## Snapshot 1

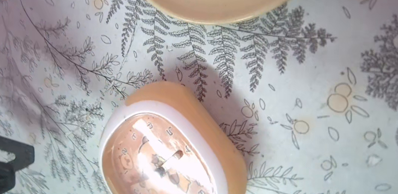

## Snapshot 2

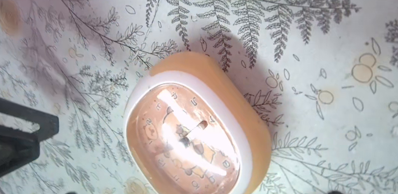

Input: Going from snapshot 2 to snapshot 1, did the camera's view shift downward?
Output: no
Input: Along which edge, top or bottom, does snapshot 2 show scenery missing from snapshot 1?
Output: bottom
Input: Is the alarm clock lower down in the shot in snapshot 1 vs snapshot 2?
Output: yes
